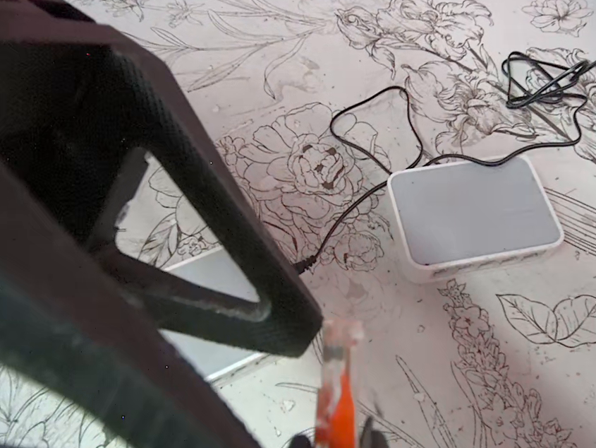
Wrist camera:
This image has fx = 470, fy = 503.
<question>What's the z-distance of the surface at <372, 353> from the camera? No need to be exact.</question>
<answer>It's roughly 29 centimeters from the lens.</answer>
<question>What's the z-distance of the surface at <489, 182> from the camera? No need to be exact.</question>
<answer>It's roughly 31 centimeters from the lens.</answer>
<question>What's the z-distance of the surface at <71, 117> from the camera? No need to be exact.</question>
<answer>It's roughly 12 centimeters from the lens.</answer>
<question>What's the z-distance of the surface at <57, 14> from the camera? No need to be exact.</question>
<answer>It's roughly 12 centimeters from the lens.</answer>
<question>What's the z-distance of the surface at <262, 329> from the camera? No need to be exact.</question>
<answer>It's roughly 12 centimeters from the lens.</answer>
